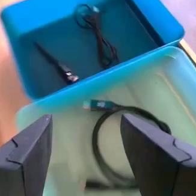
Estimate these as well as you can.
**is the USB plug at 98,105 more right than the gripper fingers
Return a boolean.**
true

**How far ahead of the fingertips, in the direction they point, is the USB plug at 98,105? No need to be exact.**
0.19 m along the approach axis.

